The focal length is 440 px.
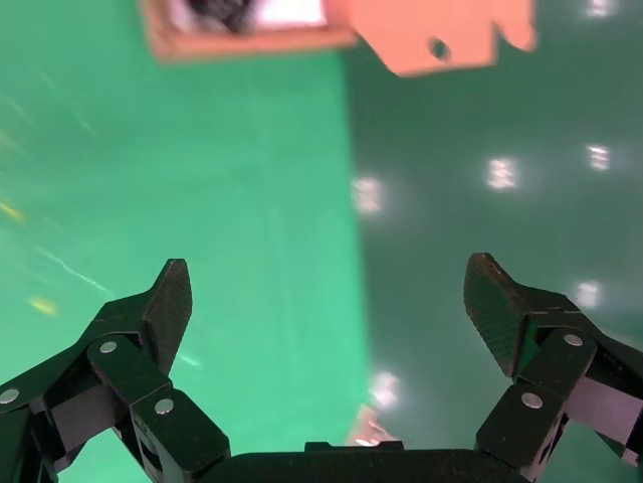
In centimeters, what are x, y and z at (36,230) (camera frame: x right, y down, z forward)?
(-22.2, -0.8, 32.9)

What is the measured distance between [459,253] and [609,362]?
42.8cm

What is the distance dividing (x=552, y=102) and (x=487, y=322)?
0.450 metres

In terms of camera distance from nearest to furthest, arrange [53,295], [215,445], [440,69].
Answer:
[215,445] → [53,295] → [440,69]

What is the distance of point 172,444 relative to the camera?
0.072 metres

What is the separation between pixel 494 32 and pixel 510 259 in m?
0.248

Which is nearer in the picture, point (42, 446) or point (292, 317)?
point (42, 446)

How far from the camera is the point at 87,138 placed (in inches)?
13.50

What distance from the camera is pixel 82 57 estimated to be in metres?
0.339

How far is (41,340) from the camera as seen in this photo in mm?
335

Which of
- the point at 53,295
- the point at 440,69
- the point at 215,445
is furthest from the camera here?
the point at 440,69

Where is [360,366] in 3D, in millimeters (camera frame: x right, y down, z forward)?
(42, 139, 486)

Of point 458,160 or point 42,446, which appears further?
point 458,160

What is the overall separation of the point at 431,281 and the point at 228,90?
0.308 meters

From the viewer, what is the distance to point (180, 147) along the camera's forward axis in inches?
14.85

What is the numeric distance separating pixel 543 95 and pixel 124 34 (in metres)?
0.431

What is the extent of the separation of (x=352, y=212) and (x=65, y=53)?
0.961 ft

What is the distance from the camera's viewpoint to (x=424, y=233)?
1.664 ft

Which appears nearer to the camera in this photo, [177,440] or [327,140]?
[177,440]

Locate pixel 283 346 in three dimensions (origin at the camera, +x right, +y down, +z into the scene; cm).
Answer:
(-3.9, 10.6, 43.9)

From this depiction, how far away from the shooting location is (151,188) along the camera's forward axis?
14.48 inches

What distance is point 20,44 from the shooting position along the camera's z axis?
321 millimetres

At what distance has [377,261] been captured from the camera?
1.600 feet
